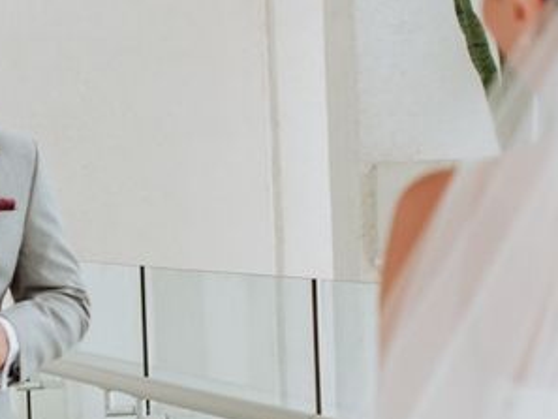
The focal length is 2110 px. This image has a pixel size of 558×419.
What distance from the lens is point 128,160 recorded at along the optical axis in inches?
319

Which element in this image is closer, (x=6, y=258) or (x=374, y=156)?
(x=6, y=258)

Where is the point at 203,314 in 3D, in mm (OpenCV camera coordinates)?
(-172, 241, 4827)

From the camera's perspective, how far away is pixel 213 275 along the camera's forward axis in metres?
4.69

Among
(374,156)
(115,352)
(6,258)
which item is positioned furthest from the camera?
(374,156)

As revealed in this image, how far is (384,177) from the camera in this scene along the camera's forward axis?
7.42 metres

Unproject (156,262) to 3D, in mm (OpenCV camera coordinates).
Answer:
(-474, 204, 8179)

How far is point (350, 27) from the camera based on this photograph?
24.4 feet

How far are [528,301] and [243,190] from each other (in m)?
6.21

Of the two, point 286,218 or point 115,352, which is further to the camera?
point 286,218

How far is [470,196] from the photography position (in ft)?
6.65

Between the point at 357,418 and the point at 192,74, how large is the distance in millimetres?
5891

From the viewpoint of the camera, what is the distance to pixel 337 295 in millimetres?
3954

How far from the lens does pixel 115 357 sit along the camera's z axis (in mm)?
5391

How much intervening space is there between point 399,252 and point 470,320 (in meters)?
0.10

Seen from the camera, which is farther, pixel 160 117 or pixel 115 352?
pixel 160 117

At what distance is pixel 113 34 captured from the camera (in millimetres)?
8119

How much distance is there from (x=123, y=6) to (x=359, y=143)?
49.2 inches

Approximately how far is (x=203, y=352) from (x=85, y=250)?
131 inches

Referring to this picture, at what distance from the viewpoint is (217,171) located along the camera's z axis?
26.9 ft

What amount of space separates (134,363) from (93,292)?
1.55ft

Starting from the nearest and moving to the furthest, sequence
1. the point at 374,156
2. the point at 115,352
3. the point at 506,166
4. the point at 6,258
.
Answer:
the point at 506,166
the point at 6,258
the point at 115,352
the point at 374,156

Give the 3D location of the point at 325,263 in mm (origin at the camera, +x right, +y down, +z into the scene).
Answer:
(187, 217, 8434)
